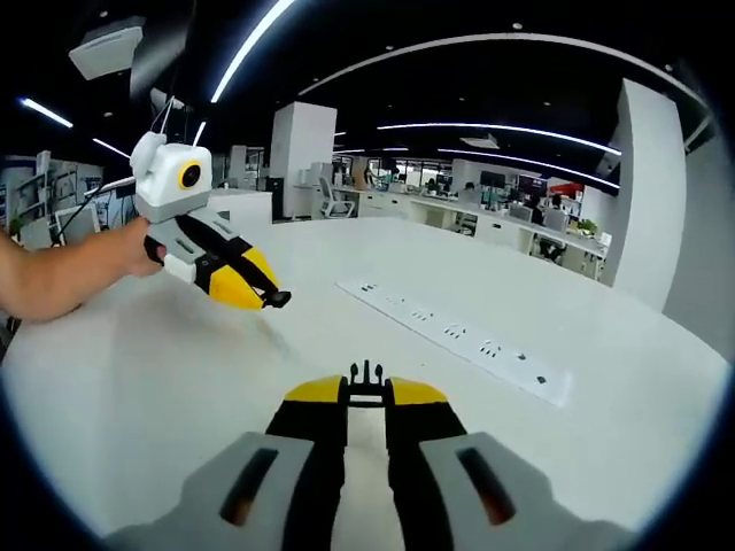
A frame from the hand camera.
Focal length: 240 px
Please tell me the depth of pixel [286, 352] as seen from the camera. 0.19 m
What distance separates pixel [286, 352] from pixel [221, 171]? 6.23 m
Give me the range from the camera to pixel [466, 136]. 4.37 m
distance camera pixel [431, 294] 0.32 m
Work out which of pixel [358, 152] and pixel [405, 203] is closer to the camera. Pixel [405, 203]
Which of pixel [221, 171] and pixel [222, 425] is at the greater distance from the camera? Pixel [221, 171]
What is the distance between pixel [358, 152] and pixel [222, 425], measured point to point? 5.83 m
